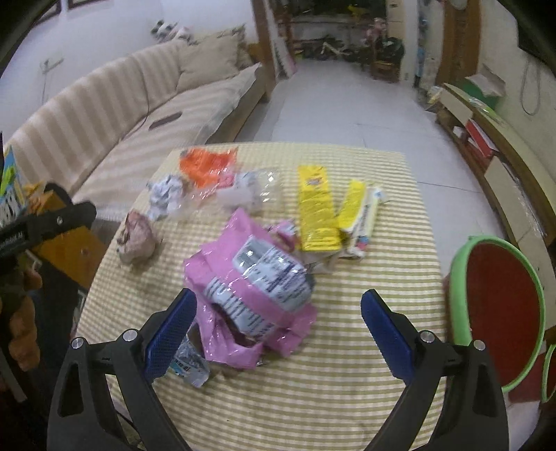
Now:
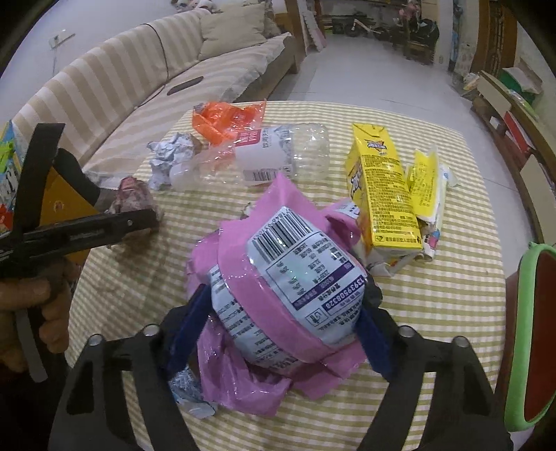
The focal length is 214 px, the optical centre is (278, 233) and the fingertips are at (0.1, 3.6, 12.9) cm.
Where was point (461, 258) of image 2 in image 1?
[393, 256]
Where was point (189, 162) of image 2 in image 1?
[182, 200]
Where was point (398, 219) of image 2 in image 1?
[322, 232]
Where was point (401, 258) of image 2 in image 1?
[330, 258]
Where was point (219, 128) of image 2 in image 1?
[202, 171]
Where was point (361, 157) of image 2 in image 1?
[302, 193]
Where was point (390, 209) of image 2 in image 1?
[317, 226]
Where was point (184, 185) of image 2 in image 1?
[178, 217]
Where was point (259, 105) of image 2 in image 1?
[231, 150]
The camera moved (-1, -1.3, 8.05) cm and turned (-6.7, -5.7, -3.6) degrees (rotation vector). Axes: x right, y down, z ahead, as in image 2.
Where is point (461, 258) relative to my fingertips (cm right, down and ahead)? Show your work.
Match in image 1: (393, 256)
Lens distortion: too large to triangulate
Depth ≈ 15.1 cm
Right of the camera ≈ 18.0 cm
Down from the camera ≈ 2.4 cm
From the fingertips = (right, down, depth) − fingertips = (18.0, 2.4, 15.1) − (0.1, 3.6, 12.9) = (17.9, -1.2, 2.2) cm
Between the fingers? no
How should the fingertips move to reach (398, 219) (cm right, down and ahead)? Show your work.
Match in image 1: (322, 232)
Lens distortion: too large to triangulate
Depth ≈ 12.0 cm
Right of the camera ≈ 7.6 cm
Down from the camera ≈ -0.9 cm
From the fingertips = (right, down, depth) − fingertips = (7.6, -0.9, 12.0) − (0.1, 3.6, 12.9) = (7.5, -4.5, -0.9) cm
Between the fingers? no
